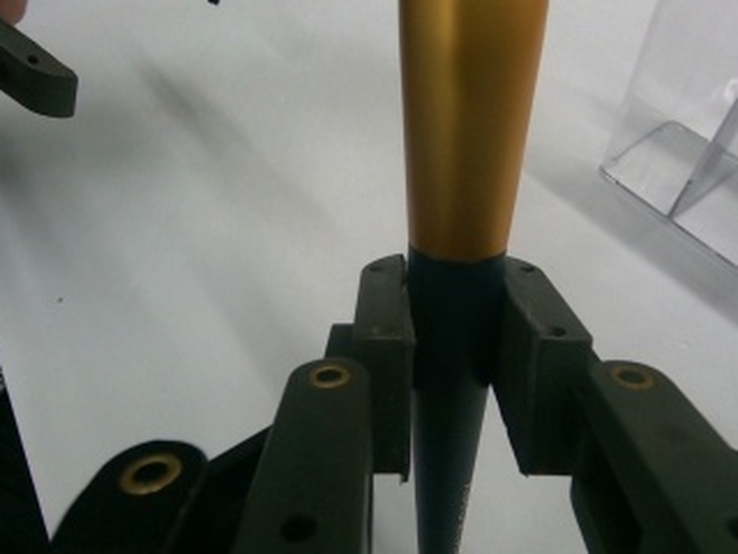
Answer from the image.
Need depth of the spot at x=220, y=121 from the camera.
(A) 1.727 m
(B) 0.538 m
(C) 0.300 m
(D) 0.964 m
C
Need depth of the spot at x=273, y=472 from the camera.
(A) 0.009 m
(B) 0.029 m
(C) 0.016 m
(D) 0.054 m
D
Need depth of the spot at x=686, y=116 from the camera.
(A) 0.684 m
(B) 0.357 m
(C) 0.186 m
C
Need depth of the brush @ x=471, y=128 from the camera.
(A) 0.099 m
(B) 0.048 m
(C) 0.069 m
C
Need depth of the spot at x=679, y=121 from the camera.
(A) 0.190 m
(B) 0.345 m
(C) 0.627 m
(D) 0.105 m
A
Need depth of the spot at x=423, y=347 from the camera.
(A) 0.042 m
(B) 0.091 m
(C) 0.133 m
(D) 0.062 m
B
